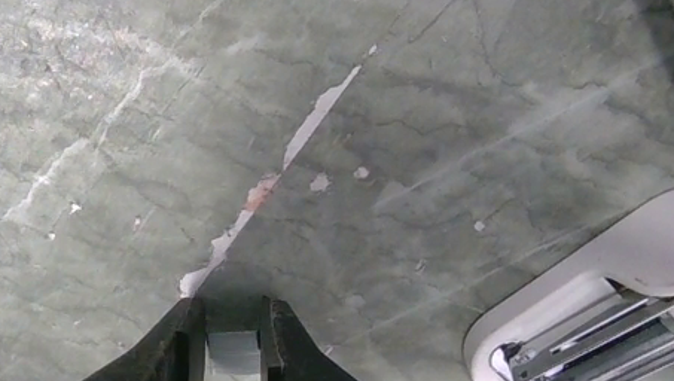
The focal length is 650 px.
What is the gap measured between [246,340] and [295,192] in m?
0.04

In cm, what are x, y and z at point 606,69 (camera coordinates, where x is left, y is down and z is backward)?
(-5.0, -2.3, -12.9)

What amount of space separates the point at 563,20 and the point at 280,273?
76 mm

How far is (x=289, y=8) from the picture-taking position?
11.8 centimetres

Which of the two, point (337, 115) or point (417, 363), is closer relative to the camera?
point (337, 115)

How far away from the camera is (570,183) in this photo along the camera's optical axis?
0.14 meters

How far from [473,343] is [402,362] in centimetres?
1.8

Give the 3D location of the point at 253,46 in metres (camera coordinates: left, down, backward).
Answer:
(0.016, -0.027, -0.121)

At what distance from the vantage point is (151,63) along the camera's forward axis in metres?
0.12

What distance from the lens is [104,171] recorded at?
0.425ft

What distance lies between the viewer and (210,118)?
12.6 cm

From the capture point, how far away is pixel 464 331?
0.517ft

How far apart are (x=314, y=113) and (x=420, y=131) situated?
21 mm

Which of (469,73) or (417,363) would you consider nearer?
(469,73)

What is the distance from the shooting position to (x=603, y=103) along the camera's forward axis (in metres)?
0.13

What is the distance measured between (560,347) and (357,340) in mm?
45

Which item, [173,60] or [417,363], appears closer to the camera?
[173,60]

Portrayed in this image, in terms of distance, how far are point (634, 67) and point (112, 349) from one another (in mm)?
128

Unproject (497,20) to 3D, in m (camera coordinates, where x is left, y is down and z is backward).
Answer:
(-0.028, -0.031, -0.123)

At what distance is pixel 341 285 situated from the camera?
0.485ft

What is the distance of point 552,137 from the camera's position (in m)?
0.14
